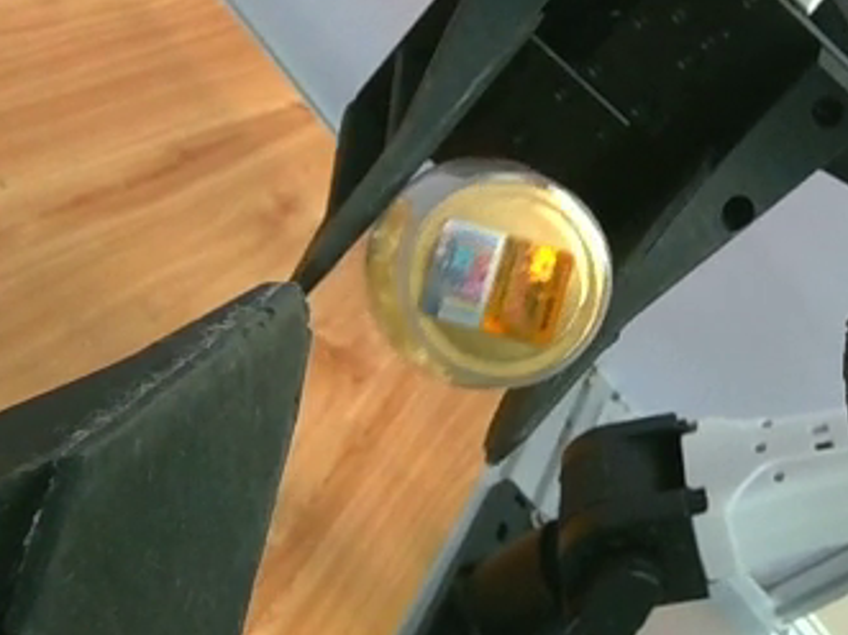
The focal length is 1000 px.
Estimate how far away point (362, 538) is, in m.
0.504
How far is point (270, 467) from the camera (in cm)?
13.6
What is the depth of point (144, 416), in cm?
9.7
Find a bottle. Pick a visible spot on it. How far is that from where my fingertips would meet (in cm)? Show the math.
Where the fingertips would meet: pixel (571, 323), depth ≈ 14.9 cm
Bottle: pixel (490, 259), depth ≈ 18.1 cm
Forward = object depth - fingertip depth = 18.1 - 14.9 = 3.2 cm
Right of the fingertips ≈ -1.5 cm
Down from the fingertips ≈ -0.7 cm
Total distance = sqrt(forward^2 + right^2 + down^2) = sqrt(3.2^2 + (-1.5)^2 + (-0.7)^2) = 3.6 cm
